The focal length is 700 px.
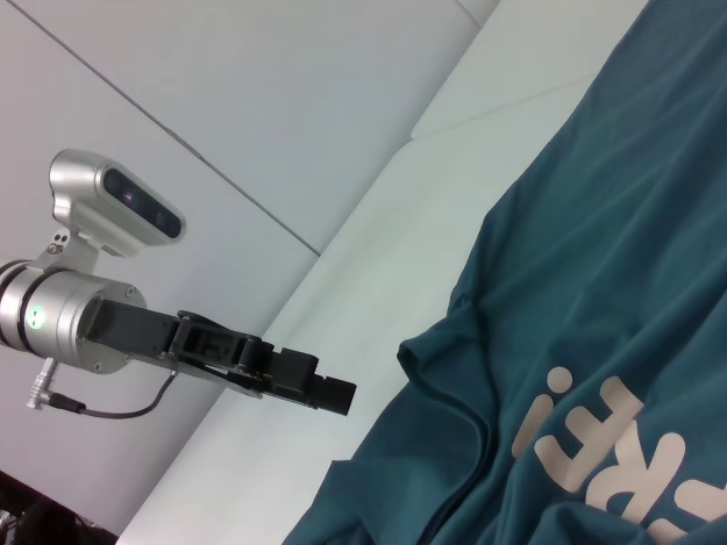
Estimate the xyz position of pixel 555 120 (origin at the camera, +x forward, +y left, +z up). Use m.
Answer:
(0.590, -0.160, 0.127)

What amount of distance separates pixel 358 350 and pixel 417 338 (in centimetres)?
16.1

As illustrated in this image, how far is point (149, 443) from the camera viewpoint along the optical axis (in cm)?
82.5

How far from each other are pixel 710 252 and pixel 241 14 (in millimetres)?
673

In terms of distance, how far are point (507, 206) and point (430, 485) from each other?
224 mm

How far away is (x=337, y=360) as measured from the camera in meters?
0.625

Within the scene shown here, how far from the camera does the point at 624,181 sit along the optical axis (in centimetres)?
42.9

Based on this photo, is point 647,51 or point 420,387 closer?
point 420,387

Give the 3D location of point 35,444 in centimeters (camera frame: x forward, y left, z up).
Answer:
(77.6, 35.6, -18.7)

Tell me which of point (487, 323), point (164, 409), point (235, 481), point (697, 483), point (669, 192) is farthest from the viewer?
point (164, 409)

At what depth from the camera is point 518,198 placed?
1.670 feet

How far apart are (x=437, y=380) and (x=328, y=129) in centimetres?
53.7

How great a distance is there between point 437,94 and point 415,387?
0.568 meters

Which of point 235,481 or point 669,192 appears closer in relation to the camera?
point 669,192

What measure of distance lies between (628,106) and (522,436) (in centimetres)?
26.5

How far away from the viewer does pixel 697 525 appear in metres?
0.251

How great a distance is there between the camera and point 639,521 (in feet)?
0.887

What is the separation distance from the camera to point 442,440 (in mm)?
389

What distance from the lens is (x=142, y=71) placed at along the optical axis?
2.654 feet

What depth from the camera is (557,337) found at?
14.12 inches

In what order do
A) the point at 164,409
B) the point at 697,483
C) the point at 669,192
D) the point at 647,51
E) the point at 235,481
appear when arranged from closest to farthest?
the point at 697,483 → the point at 669,192 → the point at 647,51 → the point at 235,481 → the point at 164,409

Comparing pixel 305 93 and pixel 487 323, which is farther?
pixel 305 93

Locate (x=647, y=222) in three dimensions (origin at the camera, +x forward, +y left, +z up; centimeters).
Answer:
(37.2, -14.9, 2.6)
